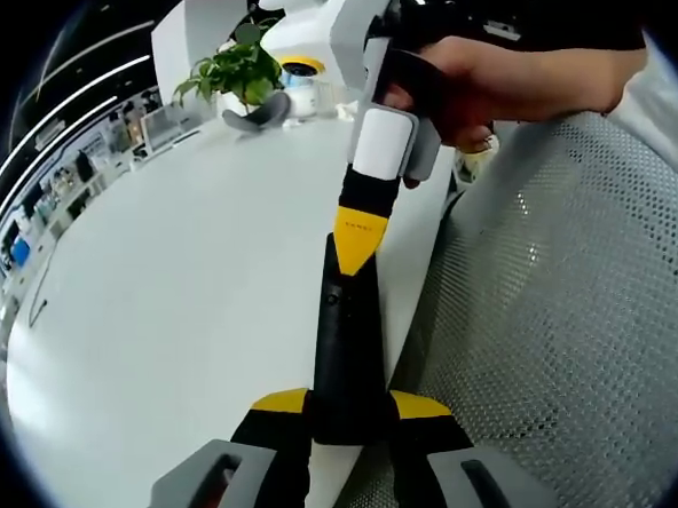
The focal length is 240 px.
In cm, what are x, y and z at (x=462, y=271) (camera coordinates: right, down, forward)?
(9.2, 1.2, 16.5)

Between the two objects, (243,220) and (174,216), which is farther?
(174,216)

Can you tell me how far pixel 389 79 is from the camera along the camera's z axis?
0.081 metres

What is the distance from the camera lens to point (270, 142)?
442mm

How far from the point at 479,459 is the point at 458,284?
0.442 ft

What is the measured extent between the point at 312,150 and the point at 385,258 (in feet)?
0.879

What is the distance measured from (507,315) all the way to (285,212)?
221mm

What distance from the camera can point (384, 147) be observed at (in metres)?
0.092

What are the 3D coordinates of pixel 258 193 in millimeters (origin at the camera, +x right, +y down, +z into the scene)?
(-102, -76, 288)

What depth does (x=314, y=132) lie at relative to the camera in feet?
1.505

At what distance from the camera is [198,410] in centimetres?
11.3

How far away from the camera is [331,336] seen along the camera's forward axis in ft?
0.385

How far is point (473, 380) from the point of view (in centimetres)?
10.3

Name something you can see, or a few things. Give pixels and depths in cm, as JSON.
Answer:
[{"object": "white table", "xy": [170, 285], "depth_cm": 19.2}, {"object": "black remote", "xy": [348, 355], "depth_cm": 10.8}]

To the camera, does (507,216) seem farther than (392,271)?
No

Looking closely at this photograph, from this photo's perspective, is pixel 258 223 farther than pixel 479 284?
Yes

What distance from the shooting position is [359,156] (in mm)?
97

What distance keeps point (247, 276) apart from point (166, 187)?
362 mm
